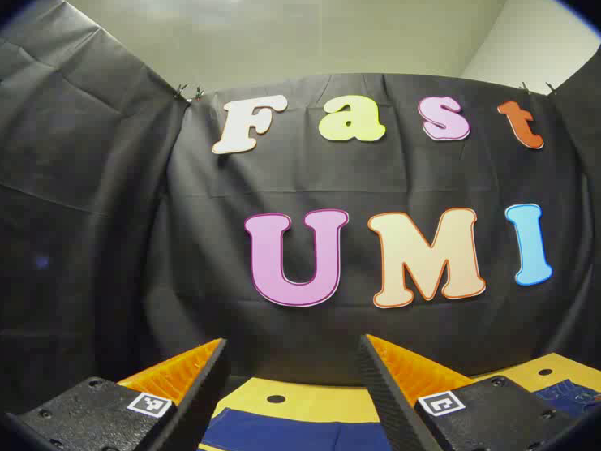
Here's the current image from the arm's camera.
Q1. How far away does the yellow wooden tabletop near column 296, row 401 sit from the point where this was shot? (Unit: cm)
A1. The z-distance from the camera to the yellow wooden tabletop near column 296, row 401 is 58 cm.

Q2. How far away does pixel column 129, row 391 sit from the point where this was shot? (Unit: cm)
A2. The z-distance from the camera to pixel column 129, row 391 is 6 cm.

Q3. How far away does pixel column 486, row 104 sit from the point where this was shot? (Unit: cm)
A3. The z-distance from the camera to pixel column 486, row 104 is 76 cm.

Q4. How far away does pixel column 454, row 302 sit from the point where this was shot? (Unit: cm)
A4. The z-distance from the camera to pixel column 454, row 302 is 63 cm.

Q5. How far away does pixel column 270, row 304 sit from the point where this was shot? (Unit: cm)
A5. The z-distance from the camera to pixel column 270, row 304 is 74 cm.

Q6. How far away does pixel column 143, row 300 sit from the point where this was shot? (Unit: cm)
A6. The z-distance from the camera to pixel column 143, row 300 is 76 cm.

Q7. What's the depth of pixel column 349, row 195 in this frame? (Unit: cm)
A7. Measured from the camera, pixel column 349, row 195 is 75 cm away.

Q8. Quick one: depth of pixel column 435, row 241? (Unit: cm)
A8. Seen from the camera, pixel column 435, row 241 lies at a depth of 68 cm.

